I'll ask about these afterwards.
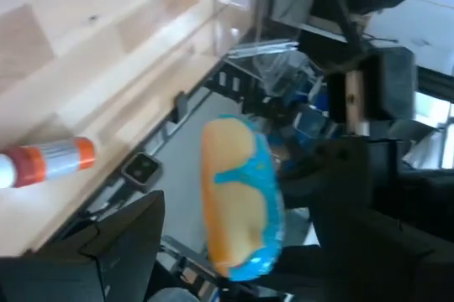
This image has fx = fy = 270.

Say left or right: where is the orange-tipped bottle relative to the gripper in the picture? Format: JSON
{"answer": "left"}
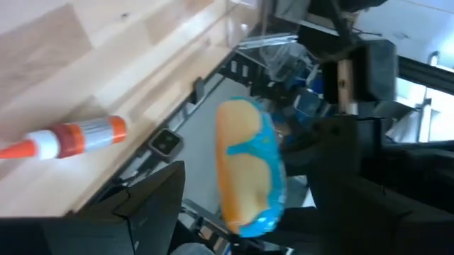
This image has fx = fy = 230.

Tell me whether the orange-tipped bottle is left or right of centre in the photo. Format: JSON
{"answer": "left"}
